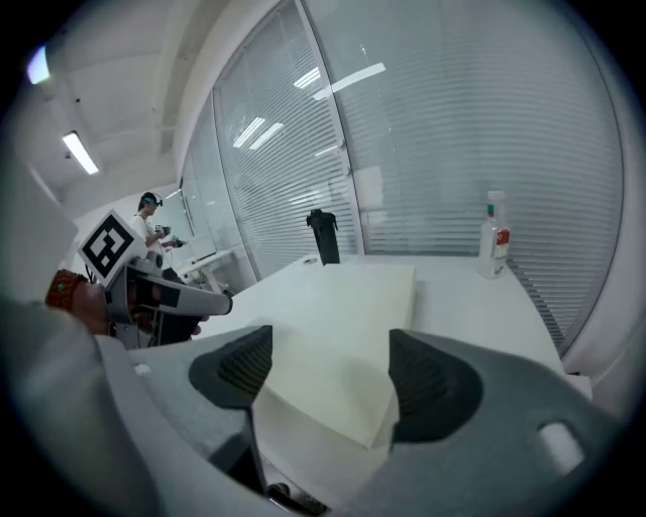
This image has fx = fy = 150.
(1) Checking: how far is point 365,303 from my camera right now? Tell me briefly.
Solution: Point 365,303 is at a depth of 0.195 m.
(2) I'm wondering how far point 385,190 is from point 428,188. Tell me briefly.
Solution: distance from point 428,188 to point 385,190 is roughly 0.146 m
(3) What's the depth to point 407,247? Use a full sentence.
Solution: From the viewpoint of this photo, point 407,247 is 0.523 m away.
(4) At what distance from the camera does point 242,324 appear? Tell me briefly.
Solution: The picture puts point 242,324 at a depth of 0.332 m.
